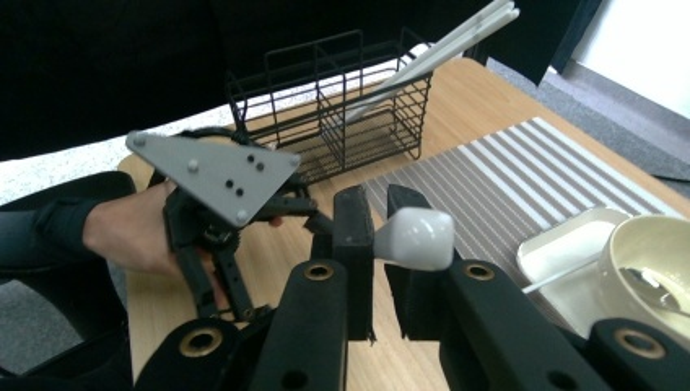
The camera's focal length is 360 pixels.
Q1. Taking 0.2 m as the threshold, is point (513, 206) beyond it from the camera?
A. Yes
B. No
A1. A

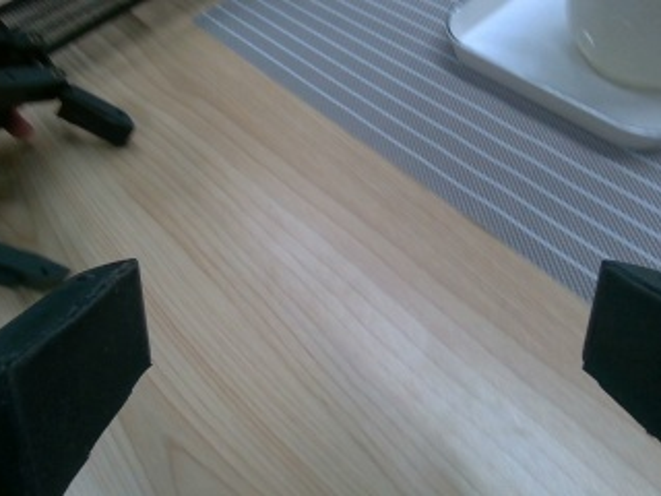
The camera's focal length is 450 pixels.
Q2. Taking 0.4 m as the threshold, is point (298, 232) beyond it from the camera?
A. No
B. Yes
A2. A

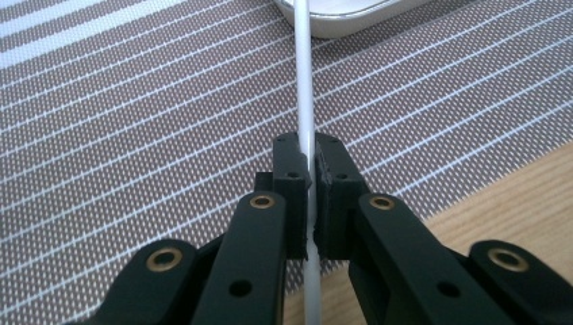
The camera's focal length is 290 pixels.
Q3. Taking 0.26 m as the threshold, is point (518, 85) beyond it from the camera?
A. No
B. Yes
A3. A

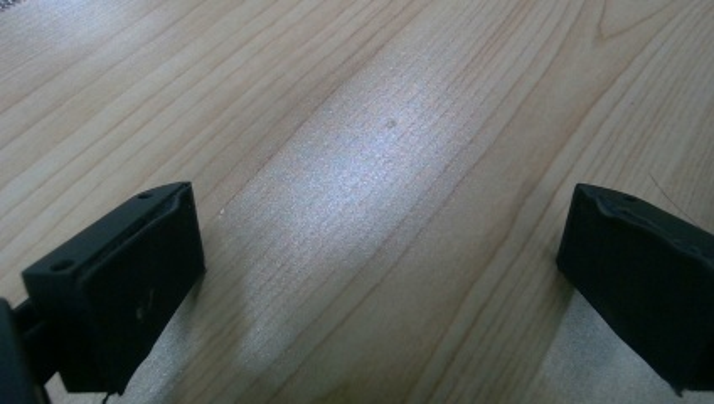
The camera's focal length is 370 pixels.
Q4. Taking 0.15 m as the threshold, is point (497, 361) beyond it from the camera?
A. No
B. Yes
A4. A

